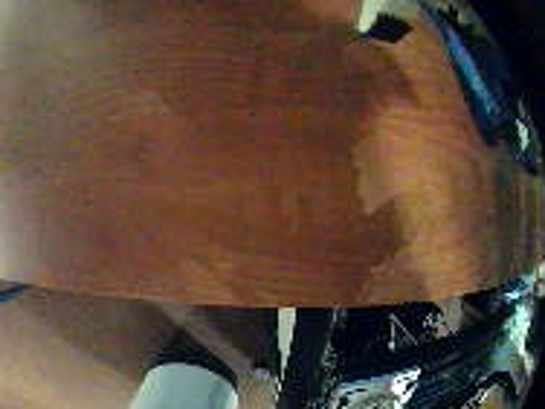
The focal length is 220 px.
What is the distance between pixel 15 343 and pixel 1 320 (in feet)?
0.79

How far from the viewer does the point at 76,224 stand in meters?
0.11

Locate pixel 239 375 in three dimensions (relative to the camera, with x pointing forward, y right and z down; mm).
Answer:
(921, -90, 865)

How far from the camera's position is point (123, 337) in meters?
0.80

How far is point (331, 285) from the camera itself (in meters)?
0.14

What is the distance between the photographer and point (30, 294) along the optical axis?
659 millimetres

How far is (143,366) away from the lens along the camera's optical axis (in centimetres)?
82.7

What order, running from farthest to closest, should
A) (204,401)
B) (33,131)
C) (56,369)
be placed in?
(56,369) → (204,401) → (33,131)

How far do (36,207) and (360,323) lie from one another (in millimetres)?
605

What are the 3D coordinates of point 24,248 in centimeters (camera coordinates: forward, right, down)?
(9.8, -20.2, 2.8)

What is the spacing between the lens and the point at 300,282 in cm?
13.6

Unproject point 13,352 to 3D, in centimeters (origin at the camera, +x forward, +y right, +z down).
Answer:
(59.3, -199.0, 121.1)

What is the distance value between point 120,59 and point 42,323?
5.375 feet

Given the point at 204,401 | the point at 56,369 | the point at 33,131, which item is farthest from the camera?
the point at 56,369

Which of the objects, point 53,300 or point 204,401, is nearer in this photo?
point 204,401

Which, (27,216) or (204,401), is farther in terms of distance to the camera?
(204,401)

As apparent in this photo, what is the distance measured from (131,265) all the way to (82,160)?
0.268 feet

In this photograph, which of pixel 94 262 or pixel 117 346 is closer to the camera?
pixel 94 262

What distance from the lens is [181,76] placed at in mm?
115

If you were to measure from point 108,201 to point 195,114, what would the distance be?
7.8 cm

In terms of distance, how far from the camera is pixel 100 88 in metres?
0.11

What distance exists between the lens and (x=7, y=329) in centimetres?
58.7

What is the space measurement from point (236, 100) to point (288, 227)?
3.06 inches
